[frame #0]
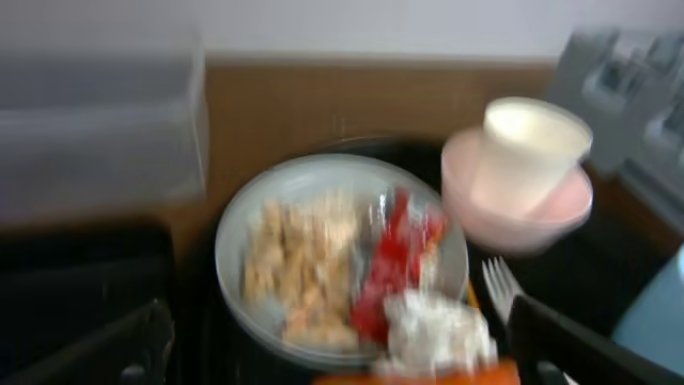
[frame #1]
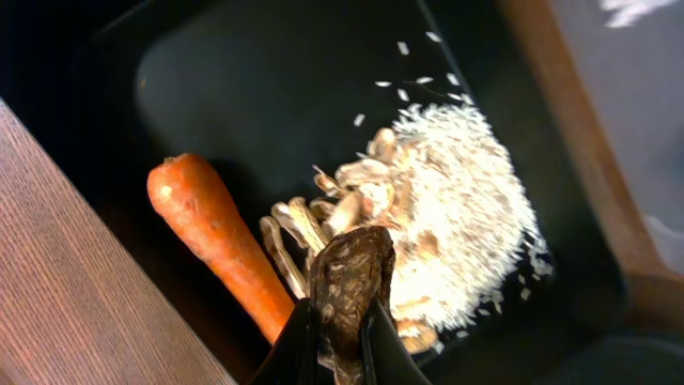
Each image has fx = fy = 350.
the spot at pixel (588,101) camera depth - 196 millimetres
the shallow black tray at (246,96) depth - 178 millimetres
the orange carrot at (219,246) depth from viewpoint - 162 millimetres
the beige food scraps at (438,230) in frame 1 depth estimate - 193 millimetres
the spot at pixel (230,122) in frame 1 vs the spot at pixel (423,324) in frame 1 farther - The spot at pixel (423,324) in frame 1
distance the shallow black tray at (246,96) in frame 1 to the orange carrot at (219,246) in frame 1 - 76 millimetres
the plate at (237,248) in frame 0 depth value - 259 millimetres
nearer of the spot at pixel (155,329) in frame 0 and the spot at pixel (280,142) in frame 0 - The spot at pixel (155,329) in frame 0
